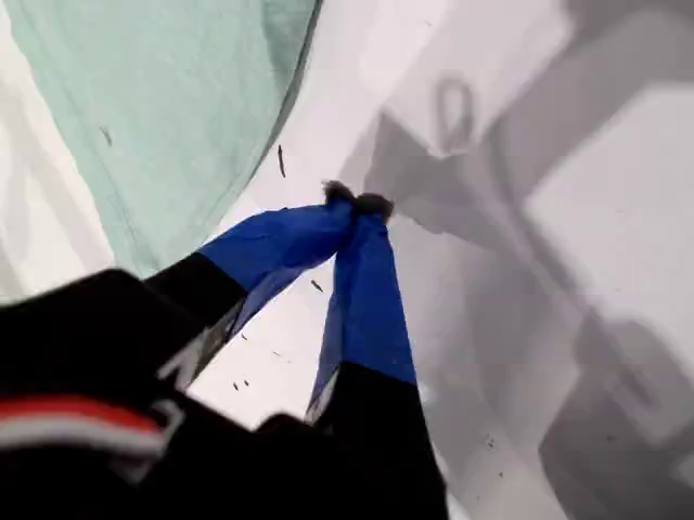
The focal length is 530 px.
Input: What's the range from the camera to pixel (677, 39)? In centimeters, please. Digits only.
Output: 10.3
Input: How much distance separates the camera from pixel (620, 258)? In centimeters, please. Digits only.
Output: 12.2
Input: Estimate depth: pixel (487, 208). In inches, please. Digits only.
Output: 5.4
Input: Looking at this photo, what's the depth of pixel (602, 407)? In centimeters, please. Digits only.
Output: 13.7
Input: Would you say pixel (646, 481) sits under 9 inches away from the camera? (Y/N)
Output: Y
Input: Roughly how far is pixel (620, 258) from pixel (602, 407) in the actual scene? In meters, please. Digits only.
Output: 0.041
